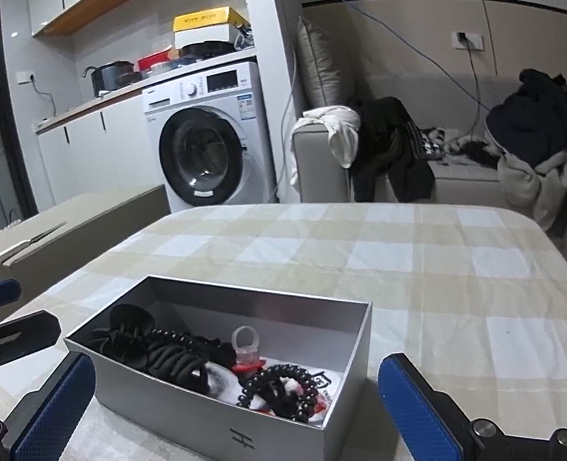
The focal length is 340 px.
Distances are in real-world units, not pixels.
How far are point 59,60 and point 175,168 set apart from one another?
5.599 feet

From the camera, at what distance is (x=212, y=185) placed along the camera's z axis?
151.5cm

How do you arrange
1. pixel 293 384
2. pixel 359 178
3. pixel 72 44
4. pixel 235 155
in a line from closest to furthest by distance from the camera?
1. pixel 293 384
2. pixel 359 178
3. pixel 235 155
4. pixel 72 44

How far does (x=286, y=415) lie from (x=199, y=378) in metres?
0.060

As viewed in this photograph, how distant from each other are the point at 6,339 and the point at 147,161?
5.857 ft

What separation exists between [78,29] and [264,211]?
8.861ft

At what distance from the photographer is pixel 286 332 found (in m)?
0.233

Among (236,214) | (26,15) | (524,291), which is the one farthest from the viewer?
(26,15)

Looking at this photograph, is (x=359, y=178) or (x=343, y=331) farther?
(x=359, y=178)

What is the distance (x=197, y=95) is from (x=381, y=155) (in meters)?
0.839

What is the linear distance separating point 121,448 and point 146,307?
0.123m

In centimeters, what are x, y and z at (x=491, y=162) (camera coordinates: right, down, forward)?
(78.0, -26.4, 107.5)

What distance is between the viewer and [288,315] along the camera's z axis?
0.227 m

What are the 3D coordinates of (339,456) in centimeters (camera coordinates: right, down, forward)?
(3.6, 12.5, 15.9)

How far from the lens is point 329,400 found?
19.7 cm

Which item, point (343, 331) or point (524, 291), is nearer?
point (343, 331)

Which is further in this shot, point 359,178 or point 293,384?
point 359,178

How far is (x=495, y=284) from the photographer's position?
0.302 metres

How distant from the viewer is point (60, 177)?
2.035m

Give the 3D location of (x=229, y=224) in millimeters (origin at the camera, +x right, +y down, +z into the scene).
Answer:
(-91, -10, 563)

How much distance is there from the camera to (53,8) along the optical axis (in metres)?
1.609

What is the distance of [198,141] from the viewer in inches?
61.49

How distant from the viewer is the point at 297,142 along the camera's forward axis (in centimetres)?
117.2
